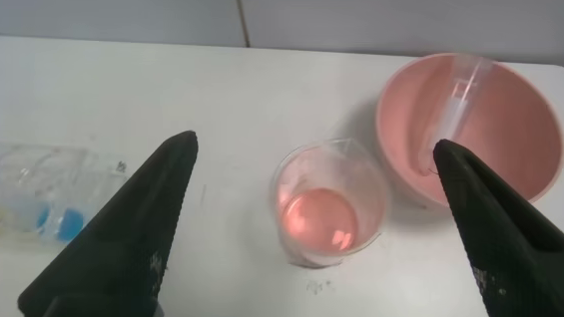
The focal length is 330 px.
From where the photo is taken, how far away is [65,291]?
66 mm

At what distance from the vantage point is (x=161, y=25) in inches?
15.03

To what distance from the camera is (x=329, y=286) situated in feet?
0.943

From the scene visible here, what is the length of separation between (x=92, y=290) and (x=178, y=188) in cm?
4.0

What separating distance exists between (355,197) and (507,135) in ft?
0.499

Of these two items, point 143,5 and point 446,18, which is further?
point 143,5

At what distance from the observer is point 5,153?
1.124ft

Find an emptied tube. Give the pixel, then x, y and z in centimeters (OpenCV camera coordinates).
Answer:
[454,105], at (16.9, -5.2, 31.4)

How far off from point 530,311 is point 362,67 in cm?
34.1

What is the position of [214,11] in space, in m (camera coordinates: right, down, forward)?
(-0.074, -0.160, 0.354)

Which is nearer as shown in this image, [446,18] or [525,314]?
[525,314]

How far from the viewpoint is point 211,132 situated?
356 millimetres

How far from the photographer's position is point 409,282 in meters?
0.285

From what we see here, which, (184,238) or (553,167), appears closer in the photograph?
(553,167)

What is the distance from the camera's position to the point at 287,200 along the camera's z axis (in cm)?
32.0

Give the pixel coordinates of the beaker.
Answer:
[328,204]

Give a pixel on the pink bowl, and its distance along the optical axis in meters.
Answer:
[530,117], 0.276 meters

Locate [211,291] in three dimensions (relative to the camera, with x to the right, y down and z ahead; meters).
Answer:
(-0.064, 0.120, 0.291)

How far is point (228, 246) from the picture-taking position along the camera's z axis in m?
0.306

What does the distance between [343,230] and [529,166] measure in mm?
168
